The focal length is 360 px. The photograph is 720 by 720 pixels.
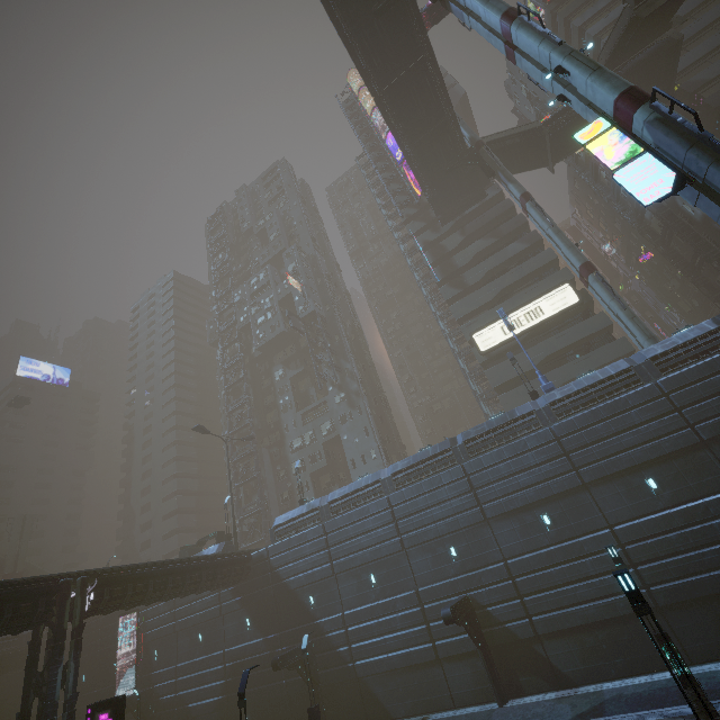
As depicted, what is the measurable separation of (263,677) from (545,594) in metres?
21.3

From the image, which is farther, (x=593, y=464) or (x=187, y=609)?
(x=187, y=609)

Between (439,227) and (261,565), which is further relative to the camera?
(439,227)

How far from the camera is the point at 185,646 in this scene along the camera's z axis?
3139 cm

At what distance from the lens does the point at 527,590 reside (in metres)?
20.2

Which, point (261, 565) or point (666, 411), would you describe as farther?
point (261, 565)

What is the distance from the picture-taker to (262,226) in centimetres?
7019

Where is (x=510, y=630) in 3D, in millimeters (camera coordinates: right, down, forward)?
(8337, 15020, 19984)

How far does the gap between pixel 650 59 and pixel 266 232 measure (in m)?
59.2

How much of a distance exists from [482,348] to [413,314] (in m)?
40.4

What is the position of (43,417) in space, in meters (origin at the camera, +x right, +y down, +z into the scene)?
(-67.68, 12.38, 76.94)

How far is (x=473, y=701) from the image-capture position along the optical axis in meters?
20.0

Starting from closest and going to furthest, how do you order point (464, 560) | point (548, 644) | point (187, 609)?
point (548, 644) → point (464, 560) → point (187, 609)

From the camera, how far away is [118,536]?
64.2m

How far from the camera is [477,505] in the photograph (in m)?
22.9

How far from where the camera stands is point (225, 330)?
209ft

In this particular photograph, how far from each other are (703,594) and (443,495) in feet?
42.2

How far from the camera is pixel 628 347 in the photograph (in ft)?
103

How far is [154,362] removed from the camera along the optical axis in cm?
7781

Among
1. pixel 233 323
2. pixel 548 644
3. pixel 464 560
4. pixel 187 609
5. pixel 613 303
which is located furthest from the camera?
pixel 233 323

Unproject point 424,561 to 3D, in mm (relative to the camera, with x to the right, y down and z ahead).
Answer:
(4242, 13243, 23609)

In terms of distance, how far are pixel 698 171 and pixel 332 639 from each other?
103 feet

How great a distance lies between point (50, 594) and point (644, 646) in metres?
30.3
